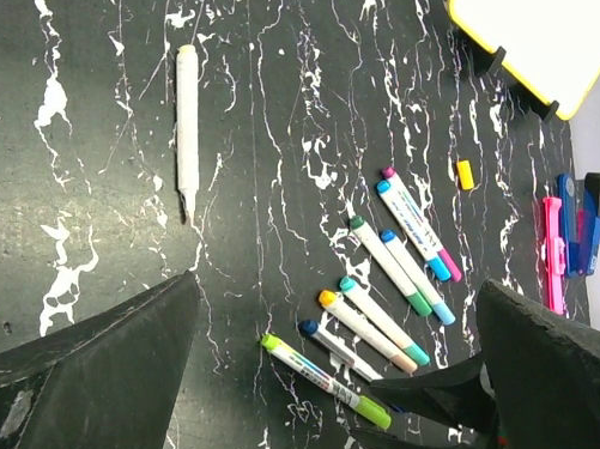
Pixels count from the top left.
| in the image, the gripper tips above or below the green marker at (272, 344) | above |
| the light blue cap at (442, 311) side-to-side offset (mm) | right by 99 |
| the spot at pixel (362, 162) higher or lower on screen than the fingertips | higher |
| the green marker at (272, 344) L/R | left |
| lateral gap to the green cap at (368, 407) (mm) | right by 24 |
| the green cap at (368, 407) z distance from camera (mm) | 370 |
